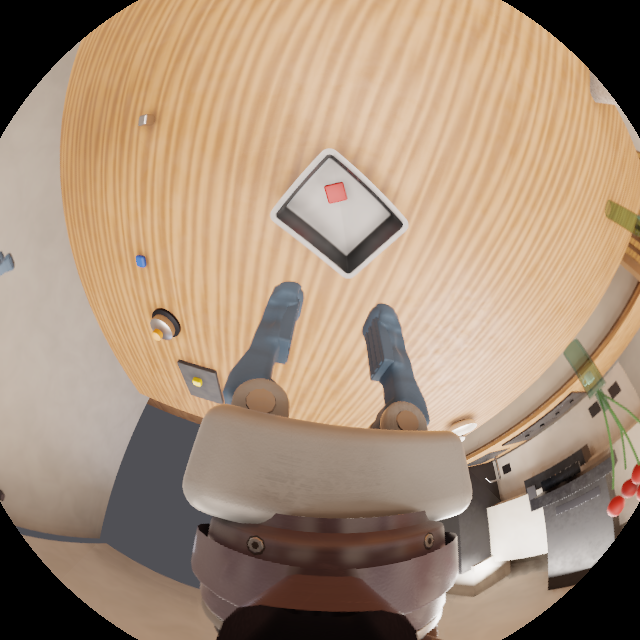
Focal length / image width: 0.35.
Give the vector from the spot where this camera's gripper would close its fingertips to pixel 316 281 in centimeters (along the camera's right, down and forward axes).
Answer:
(-1.6, -7.6, 34.4)

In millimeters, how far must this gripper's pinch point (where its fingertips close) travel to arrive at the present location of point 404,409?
67

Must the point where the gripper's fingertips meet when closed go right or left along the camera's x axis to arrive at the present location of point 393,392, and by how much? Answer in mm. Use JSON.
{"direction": "right", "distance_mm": 22}

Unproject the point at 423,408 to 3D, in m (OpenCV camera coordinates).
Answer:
(0.040, 0.035, 0.076)

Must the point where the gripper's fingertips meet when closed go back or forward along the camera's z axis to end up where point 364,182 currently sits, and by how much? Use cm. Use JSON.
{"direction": "forward", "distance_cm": 14.3}

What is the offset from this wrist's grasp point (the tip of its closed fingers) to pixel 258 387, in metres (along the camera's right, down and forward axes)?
(-0.028, 0.027, -0.056)

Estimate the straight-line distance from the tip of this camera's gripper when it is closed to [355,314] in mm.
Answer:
401

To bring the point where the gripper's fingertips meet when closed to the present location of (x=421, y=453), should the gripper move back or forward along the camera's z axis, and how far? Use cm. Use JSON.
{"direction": "back", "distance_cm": 7.8}

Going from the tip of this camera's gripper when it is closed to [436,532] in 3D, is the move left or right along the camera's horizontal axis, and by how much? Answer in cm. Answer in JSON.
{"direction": "right", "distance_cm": 1.6}

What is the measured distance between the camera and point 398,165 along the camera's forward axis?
303mm

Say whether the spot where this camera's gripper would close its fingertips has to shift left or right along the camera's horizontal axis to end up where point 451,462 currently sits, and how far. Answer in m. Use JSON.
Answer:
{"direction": "right", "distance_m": 0.027}

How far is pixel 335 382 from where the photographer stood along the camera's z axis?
0.69 metres

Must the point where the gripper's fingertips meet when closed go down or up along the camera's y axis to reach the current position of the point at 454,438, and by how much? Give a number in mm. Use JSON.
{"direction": "down", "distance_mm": 39}

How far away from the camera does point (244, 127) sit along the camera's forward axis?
26.8cm

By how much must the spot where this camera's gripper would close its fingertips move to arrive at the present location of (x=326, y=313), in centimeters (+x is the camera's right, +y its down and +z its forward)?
(0.7, -1.0, 39.7)

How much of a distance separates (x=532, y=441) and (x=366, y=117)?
3295mm

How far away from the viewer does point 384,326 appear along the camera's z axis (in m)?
0.11

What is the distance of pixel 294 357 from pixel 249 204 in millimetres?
422

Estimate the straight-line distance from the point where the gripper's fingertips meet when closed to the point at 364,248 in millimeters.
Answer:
288

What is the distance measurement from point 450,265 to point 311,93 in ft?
1.42
